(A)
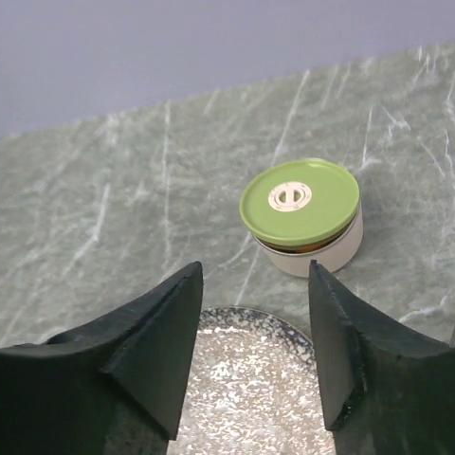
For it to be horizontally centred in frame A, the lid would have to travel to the left.
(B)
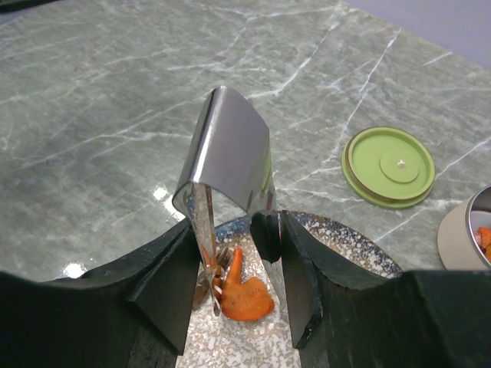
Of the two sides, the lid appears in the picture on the right.
